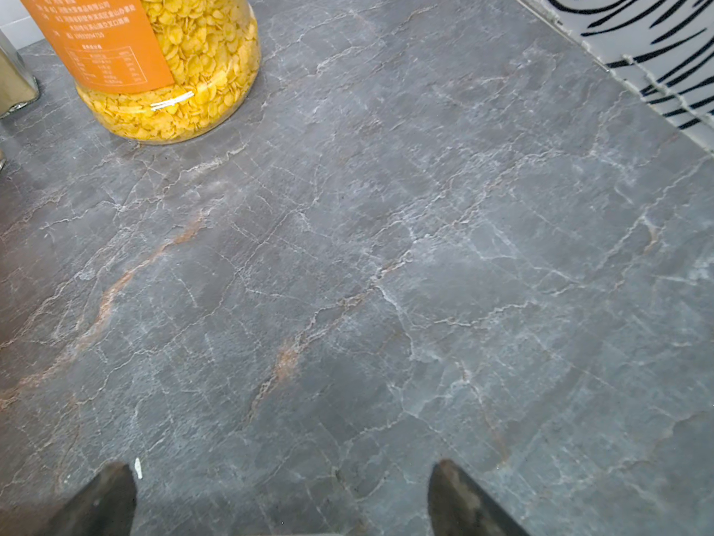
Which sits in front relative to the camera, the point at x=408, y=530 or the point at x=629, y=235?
point at x=408, y=530
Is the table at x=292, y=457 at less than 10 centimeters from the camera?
No
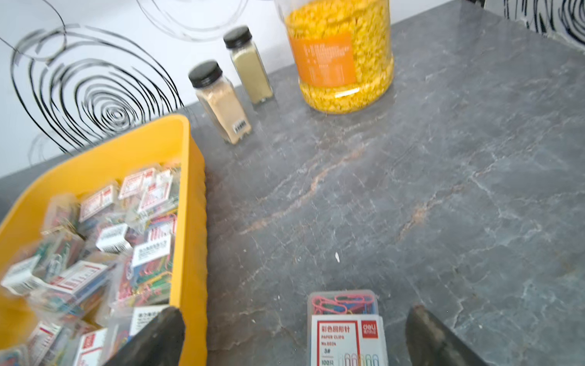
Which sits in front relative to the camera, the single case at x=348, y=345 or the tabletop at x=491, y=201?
single case
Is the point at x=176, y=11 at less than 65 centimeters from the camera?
Yes
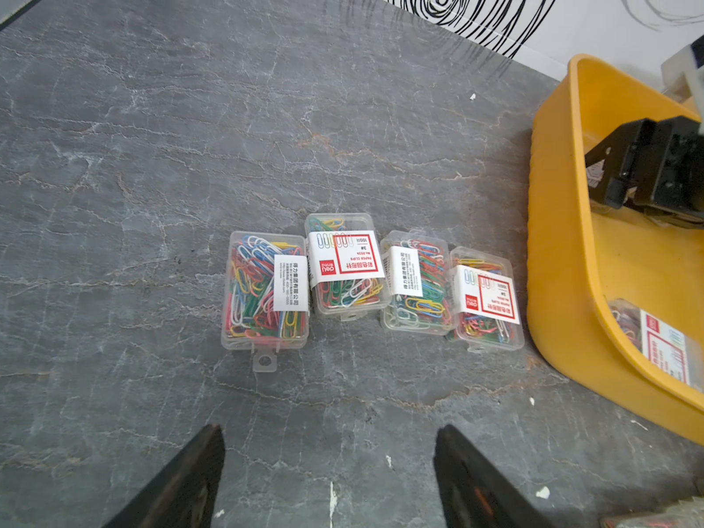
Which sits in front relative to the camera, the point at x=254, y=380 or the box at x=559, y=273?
point at x=254, y=380
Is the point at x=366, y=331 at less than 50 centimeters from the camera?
Yes
